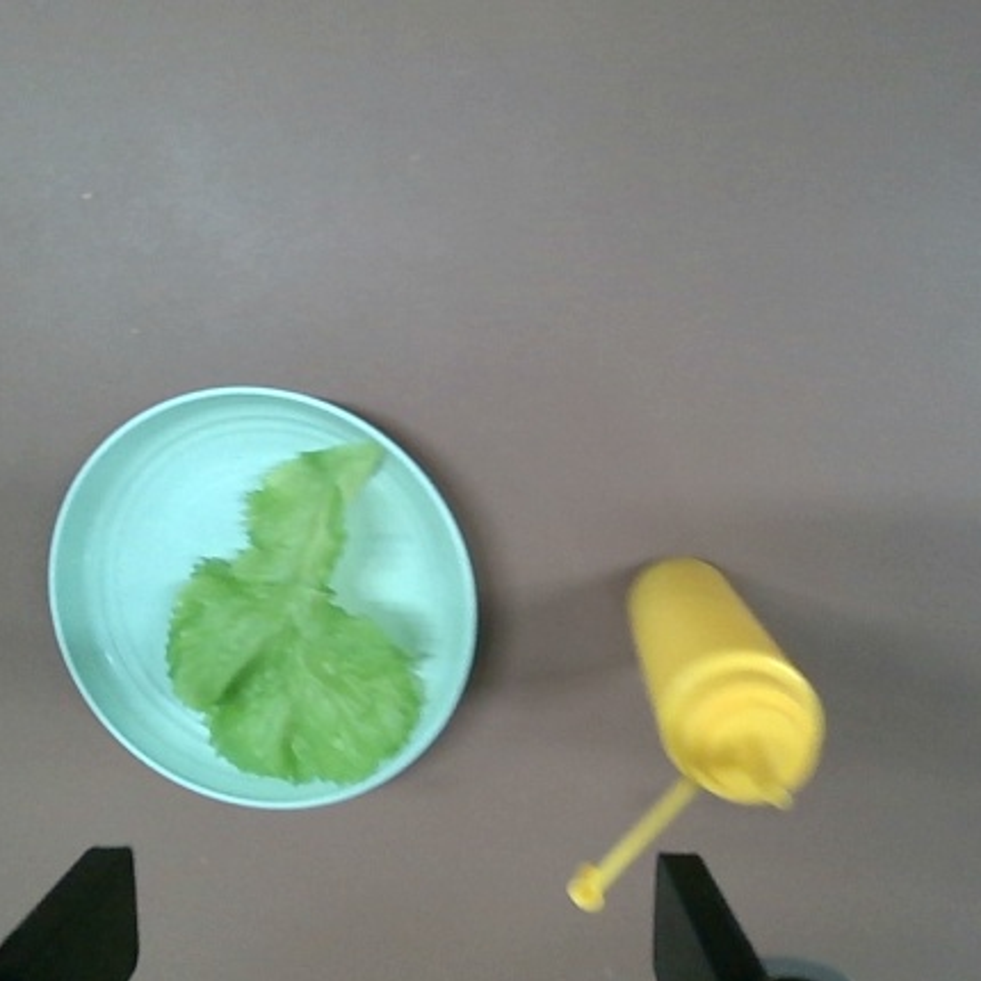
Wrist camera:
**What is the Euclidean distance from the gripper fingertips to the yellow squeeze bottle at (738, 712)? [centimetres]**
approx. 13.1 cm

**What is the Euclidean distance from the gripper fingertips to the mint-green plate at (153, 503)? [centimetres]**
approx. 29.4 cm

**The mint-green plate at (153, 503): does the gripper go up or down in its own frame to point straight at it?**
up

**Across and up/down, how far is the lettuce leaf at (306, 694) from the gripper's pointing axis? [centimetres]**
left 6.0 cm and down 3.7 cm

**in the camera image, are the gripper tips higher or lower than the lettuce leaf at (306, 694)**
lower

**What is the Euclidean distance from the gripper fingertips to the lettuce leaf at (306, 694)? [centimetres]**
approx. 25.8 cm

